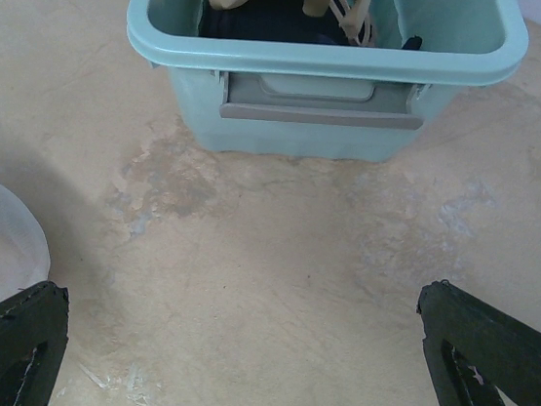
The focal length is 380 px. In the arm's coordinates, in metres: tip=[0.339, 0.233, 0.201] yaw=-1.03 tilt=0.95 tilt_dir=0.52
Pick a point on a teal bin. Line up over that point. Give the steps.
Teal bin: pixel (328, 60)
Going straight down, the gripper lands at: (236, 351)
Error right in the image ≈ 0.044 m
Error up in the image ≈ 0.123 m
Image right, in the arm's axes = (cos(yaw), sin(yaw)) = (cos(-1.03), sin(-1.03)) = (0.515, -0.857)
Image up, in the arm's axes = (-sin(yaw), cos(yaw)) = (0.857, 0.515)
Move = error right × image right + error up × image up = 0.044 × (0.515, -0.857) + 0.123 × (0.857, 0.515) = (0.128, 0.026) m
Goal = tip + move = (0.339, 0.233) + (0.128, 0.026) = (0.467, 0.259) m
Length of the move = √(0.128² + 0.026²) = 0.131 m
Lined up to begin with (within 0.02 m)? 0.131 ≥ 0.02, so no
